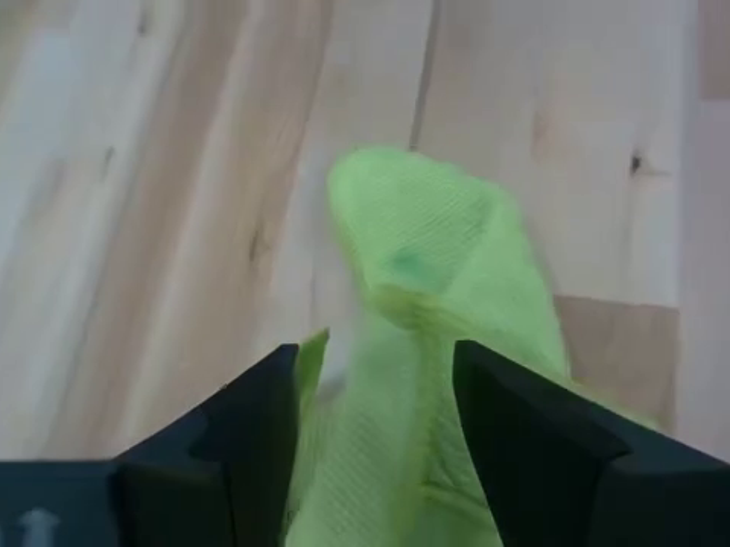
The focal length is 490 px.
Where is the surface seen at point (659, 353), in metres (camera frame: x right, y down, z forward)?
(0.087, 0.024, 0.152)

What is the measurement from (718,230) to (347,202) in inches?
4.61

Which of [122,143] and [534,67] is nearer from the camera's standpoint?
[534,67]

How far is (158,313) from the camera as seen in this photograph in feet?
0.62

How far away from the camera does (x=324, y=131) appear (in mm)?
200

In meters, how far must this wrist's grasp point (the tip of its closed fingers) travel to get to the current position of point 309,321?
0.07

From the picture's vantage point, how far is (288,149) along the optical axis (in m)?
0.20

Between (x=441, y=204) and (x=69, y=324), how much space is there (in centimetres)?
15.9

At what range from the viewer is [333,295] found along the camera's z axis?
0.583 feet

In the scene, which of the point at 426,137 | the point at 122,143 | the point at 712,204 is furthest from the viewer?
the point at 122,143

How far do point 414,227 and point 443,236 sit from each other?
1.0cm

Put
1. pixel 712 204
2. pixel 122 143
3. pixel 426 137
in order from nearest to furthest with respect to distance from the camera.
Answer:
pixel 712 204 → pixel 426 137 → pixel 122 143

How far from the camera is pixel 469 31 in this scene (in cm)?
20.0

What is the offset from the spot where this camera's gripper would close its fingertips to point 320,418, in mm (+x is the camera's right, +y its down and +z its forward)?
(-17, 28, 51)

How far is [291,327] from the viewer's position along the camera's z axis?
17.7cm

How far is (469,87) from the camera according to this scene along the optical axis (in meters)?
0.19

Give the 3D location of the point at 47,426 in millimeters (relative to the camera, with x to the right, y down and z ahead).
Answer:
(-126, 61, 184)

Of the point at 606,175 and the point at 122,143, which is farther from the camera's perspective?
the point at 122,143

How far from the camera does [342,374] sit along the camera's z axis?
168 millimetres

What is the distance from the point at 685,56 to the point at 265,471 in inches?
7.71

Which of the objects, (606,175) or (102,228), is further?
(102,228)

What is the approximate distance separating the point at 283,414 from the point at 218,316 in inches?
4.34

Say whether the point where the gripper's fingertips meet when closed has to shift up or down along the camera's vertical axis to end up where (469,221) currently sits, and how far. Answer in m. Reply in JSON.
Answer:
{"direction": "up", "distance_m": 0.037}

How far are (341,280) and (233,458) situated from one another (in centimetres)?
12.2

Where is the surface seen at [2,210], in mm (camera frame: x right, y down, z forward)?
(-175, -31, 224)

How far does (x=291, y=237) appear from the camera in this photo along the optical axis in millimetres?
188

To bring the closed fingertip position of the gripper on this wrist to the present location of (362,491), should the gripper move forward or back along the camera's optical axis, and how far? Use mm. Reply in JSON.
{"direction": "forward", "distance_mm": 29}
